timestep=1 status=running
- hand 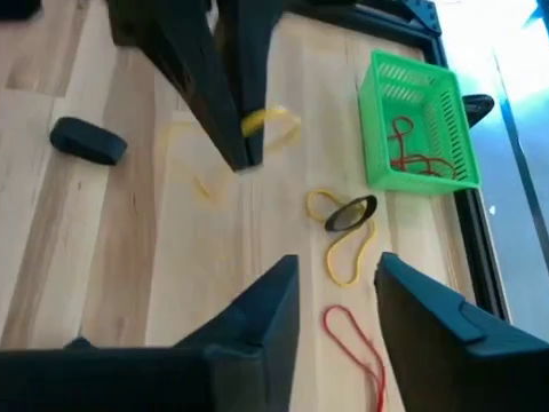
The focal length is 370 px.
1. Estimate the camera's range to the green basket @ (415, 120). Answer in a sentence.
The camera is separated from the green basket @ (415, 120) by 44.1 cm.
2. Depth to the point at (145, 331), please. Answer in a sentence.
Measured from the camera, the point at (145, 331) is 28.2 cm away.
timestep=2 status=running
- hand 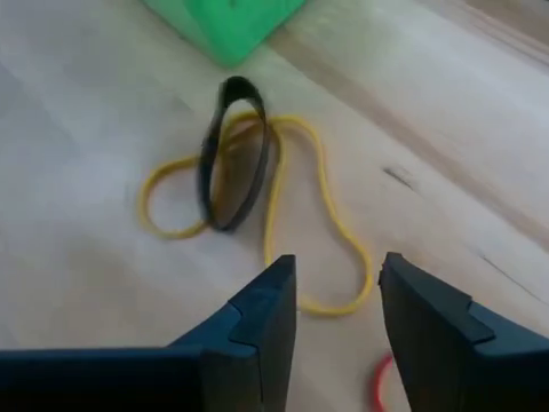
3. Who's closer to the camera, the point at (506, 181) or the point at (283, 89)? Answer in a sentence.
The nearer to the camera, of the point at (506, 181) and the point at (283, 89), is the point at (506, 181).
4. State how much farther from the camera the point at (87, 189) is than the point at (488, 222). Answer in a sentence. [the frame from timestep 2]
The distance from the camera to the point at (87, 189) exceeds that to the point at (488, 222) by 3.2 cm.
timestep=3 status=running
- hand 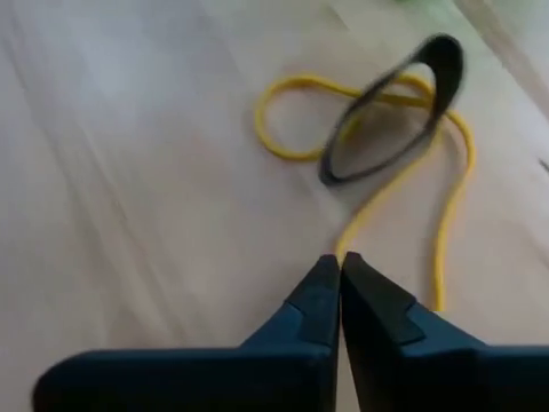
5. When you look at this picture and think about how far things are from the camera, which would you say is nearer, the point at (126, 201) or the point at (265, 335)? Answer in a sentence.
Of the two, the point at (126, 201) and the point at (265, 335), the one nearest the camera is the point at (265, 335).
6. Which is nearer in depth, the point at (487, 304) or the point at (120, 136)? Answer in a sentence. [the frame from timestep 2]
Of the point at (487, 304) and the point at (120, 136), nearest the camera position is the point at (487, 304).
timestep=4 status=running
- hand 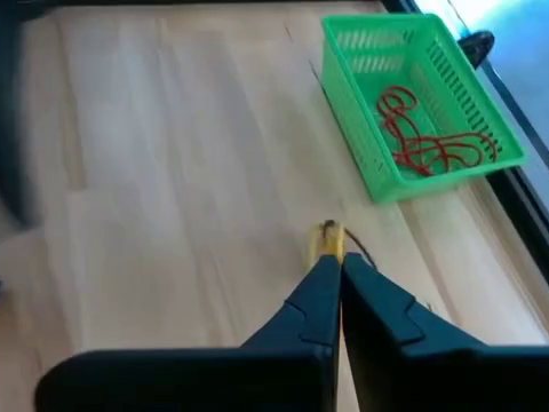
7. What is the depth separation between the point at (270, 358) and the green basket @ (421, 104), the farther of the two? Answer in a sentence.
Relative to the camera, the green basket @ (421, 104) is deeper than the point at (270, 358) by 29.3 cm.
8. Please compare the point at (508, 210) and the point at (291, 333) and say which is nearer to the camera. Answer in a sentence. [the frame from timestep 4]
Checking the point at (508, 210) against the point at (291, 333), the one with less depth is the point at (291, 333).
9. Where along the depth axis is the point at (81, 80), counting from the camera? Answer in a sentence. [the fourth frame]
From the look of it, the point at (81, 80) is 28.5 cm from the camera.
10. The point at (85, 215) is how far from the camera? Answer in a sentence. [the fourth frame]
The point at (85, 215) appears at a camera distance of 24.1 cm.
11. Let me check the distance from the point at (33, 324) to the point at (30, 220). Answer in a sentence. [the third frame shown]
Measured in 3D, the distance from the point at (33, 324) to the point at (30, 220) is 3.2 cm.
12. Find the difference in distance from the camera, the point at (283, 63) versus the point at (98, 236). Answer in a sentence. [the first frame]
Along the optical axis, the point at (283, 63) is offset behind the point at (98, 236) by 12.3 cm.
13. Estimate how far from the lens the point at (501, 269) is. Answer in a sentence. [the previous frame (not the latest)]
The point at (501, 269) lies at roughly 11.0 cm from the camera.
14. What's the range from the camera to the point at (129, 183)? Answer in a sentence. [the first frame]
From the lens, the point at (129, 183) is about 32.2 cm away.
